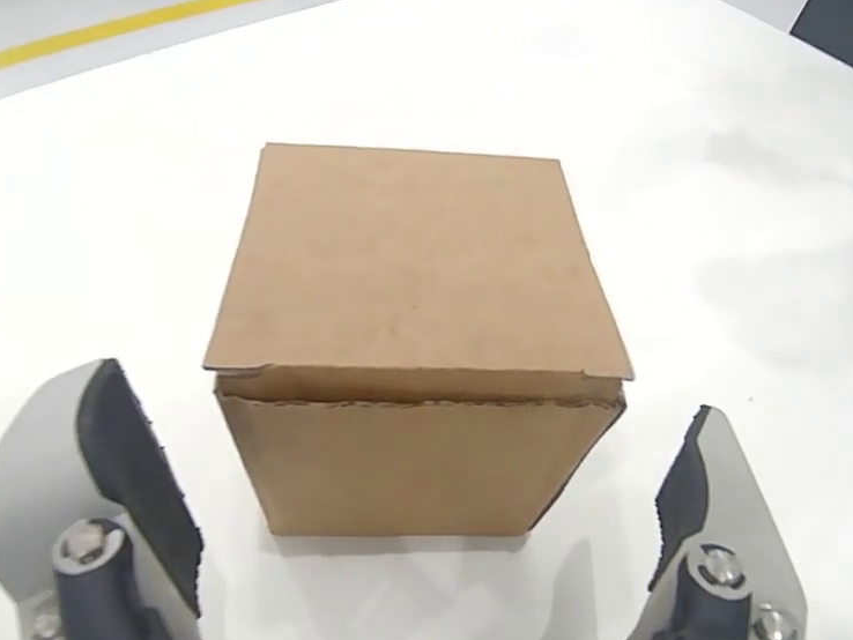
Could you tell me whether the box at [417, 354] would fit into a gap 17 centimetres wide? yes
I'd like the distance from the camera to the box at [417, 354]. 10.7 centimetres
